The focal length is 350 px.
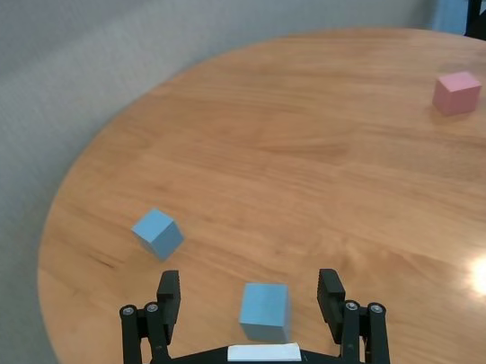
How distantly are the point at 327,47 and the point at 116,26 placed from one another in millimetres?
313

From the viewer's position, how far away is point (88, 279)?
32.5 cm

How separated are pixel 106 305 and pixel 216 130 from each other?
247 millimetres

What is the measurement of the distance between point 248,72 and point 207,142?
0.168 meters

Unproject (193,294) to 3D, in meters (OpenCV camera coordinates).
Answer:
(-0.042, 0.094, 0.293)

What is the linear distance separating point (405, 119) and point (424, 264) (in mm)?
183

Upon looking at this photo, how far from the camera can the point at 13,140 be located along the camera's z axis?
457 millimetres

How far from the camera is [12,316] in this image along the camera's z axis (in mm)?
553

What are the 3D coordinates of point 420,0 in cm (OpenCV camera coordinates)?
(55.4, -57.0, 112.9)

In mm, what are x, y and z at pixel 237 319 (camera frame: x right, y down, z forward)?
(-5, 106, 270)

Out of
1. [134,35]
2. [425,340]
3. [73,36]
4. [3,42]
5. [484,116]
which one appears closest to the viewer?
[425,340]

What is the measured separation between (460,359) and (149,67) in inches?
20.82

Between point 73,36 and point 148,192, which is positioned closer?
point 148,192

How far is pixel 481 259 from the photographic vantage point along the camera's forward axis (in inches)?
10.43

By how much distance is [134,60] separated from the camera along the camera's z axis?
535 mm

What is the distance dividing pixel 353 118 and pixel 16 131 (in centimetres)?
43.1

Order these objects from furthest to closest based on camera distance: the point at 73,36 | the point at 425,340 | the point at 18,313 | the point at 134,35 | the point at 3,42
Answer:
the point at 18,313, the point at 134,35, the point at 73,36, the point at 3,42, the point at 425,340

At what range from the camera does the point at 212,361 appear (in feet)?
0.339

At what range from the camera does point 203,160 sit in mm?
416

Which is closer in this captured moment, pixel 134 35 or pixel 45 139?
pixel 45 139

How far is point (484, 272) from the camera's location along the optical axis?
25.7cm

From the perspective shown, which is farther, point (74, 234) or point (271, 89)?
point (271, 89)

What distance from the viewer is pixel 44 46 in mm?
439
